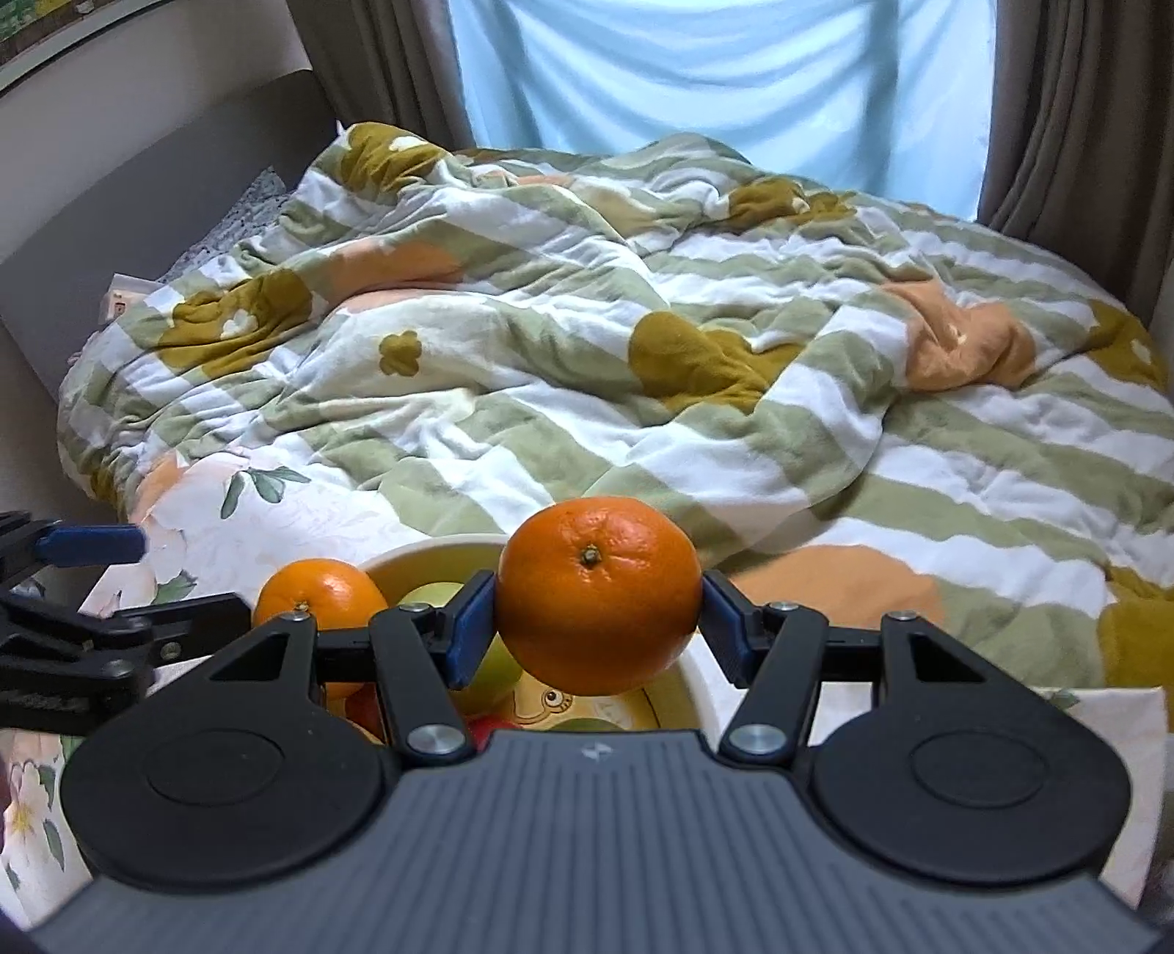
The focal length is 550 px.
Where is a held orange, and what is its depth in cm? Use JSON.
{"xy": [599, 595], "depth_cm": 11.3}
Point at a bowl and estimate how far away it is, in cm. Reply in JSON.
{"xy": [441, 551], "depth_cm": 23.1}
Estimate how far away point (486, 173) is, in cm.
85.8
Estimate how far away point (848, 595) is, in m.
0.365
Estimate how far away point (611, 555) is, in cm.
11.7
